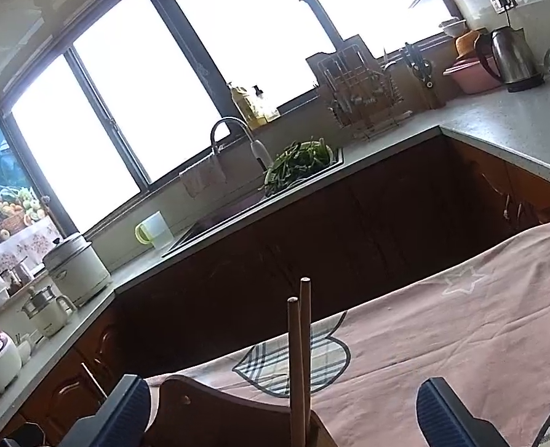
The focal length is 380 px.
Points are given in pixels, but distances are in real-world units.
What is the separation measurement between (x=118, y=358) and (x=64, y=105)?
1.669 meters

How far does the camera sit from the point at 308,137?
68.85 inches

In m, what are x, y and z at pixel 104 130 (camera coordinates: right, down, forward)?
(-1.022, -0.593, 2.093)

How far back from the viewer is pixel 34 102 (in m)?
2.108

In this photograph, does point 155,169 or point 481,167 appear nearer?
point 481,167

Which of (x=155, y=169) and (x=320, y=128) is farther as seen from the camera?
(x=155, y=169)

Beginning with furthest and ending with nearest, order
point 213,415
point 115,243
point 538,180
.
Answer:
point 115,243 → point 538,180 → point 213,415

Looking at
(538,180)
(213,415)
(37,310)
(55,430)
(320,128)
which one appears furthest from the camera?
(320,128)

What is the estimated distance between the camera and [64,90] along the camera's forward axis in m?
2.058

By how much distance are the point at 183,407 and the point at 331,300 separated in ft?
4.063

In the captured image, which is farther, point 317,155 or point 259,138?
point 259,138

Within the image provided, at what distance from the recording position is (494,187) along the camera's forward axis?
0.837 meters

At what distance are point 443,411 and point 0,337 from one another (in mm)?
1509

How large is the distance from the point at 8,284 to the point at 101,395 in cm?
90.2

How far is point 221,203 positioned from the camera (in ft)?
6.266

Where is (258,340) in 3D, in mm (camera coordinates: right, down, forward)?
(-70, 480, 1502)

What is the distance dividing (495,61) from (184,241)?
1424 mm

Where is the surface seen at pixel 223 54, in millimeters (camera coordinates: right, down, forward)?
(-278, -922, 1895)

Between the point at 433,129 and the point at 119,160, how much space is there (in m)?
1.779

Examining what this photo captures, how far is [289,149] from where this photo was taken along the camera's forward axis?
158.0cm

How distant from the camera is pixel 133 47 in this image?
76.39 inches

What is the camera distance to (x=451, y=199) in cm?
118.3

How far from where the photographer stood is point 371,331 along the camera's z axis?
45.3 cm
